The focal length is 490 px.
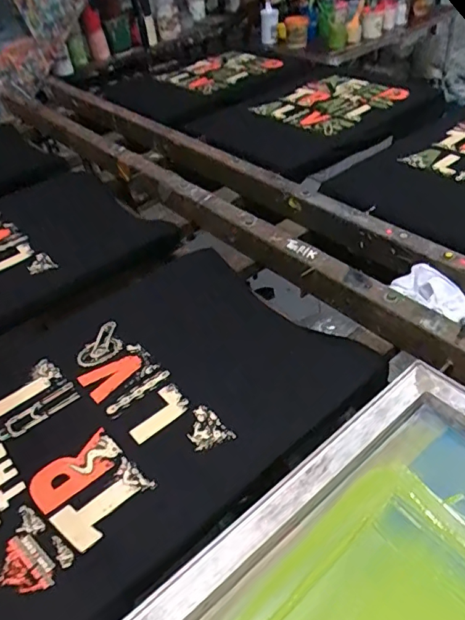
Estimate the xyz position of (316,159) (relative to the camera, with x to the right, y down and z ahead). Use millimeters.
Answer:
(199, -356, 1164)

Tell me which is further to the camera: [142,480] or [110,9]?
[110,9]

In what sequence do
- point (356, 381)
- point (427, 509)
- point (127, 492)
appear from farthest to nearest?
point (356, 381) → point (127, 492) → point (427, 509)

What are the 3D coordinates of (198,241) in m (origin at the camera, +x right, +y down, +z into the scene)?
(-0.074, -0.149, 1.065)

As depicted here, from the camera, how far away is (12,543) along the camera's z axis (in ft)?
1.676

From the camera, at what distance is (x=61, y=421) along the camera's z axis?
629 mm

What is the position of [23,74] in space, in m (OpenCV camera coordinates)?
(-0.896, -1.010, 2.110)

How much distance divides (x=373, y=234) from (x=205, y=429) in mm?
445

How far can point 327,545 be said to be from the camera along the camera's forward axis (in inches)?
19.01

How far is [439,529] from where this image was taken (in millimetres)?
476

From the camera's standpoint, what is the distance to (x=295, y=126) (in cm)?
125.6

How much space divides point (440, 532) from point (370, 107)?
108.8cm

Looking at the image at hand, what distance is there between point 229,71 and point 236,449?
1.387 metres

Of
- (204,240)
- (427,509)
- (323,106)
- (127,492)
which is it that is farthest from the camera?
(323,106)

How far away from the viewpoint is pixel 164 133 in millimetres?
1224

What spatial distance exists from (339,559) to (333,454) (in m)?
0.103

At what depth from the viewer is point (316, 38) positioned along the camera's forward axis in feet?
8.305

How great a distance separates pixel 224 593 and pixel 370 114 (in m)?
1.149

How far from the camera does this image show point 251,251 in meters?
0.860

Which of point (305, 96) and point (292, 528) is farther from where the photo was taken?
point (305, 96)

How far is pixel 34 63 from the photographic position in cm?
208.7

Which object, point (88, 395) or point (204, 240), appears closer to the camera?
point (88, 395)

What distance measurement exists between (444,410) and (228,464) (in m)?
0.257
